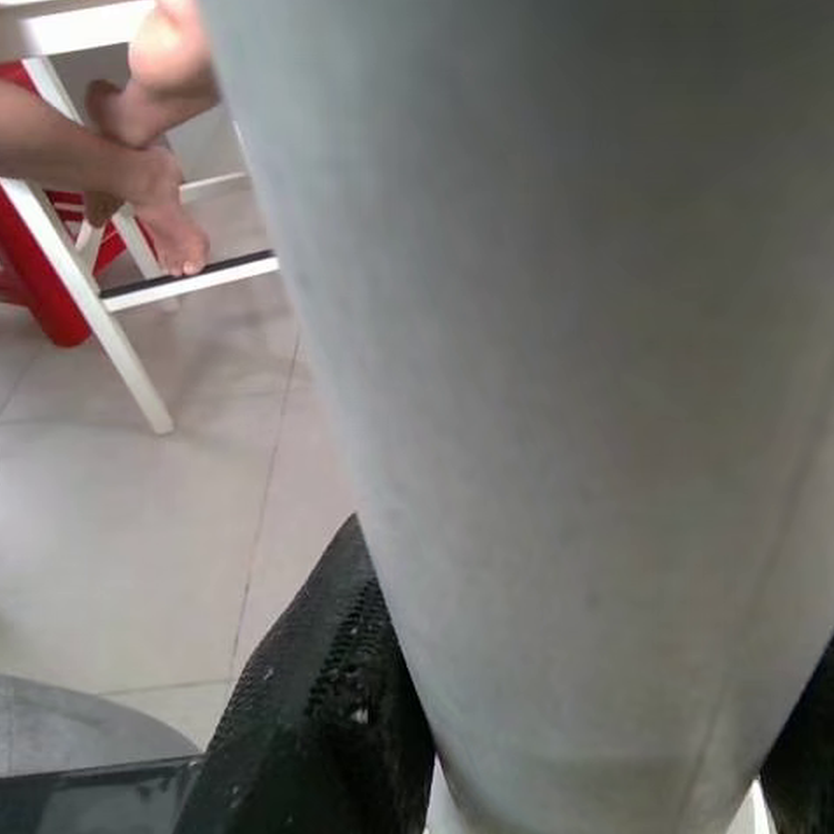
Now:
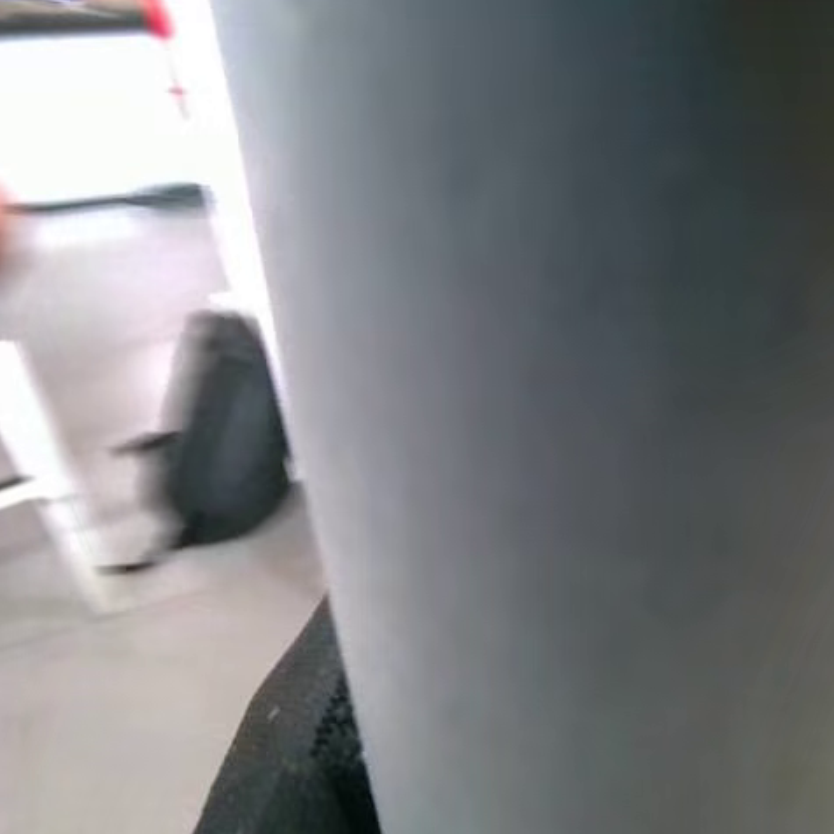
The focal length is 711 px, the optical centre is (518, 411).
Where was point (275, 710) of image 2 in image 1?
on the gripper
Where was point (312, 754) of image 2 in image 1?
on the gripper
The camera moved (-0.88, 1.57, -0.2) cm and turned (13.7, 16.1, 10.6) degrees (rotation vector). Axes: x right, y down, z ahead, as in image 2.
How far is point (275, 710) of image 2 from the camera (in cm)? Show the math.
In image 1: it moves with the camera, so can't triangulate
Estimated depth ≈ 6.8 cm
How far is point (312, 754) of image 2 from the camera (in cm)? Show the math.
In image 1: it moves with the camera, so can't triangulate
Estimated depth ≈ 6.5 cm
